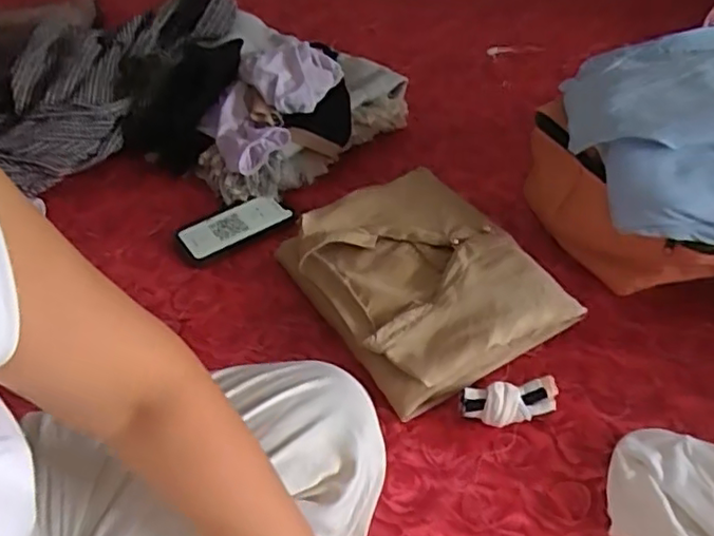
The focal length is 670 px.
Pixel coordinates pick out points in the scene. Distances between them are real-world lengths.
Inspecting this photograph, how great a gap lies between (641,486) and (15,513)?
18.49 inches

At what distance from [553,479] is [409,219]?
1.065 feet

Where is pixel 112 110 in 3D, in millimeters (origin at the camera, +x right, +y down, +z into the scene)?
(-338, -218, 920)

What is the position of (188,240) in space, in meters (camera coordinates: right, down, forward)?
(-0.208, -0.035, 0.822)

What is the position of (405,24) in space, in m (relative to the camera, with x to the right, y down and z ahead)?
(0.088, -0.444, 1.216)

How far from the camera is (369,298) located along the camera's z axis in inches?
27.36

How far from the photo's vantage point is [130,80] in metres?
1.014

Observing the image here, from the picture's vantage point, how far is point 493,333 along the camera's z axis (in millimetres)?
641

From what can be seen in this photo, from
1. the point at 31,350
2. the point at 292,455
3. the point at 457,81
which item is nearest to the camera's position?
the point at 31,350

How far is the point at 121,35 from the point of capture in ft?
3.304

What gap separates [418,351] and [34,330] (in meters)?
0.389

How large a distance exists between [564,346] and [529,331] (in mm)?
53

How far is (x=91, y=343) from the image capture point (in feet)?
1.146

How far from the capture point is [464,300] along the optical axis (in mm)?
680

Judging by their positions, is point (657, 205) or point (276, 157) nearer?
point (657, 205)

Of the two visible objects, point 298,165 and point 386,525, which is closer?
point 386,525

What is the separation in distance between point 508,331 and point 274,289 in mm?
275

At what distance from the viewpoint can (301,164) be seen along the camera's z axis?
2.962ft

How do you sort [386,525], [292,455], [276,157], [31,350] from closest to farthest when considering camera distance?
[31,350]
[292,455]
[386,525]
[276,157]

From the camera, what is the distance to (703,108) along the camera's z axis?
0.644 metres

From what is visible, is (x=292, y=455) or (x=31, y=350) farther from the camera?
(x=292, y=455)

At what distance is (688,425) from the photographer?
1.990ft

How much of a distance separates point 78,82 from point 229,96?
219 millimetres
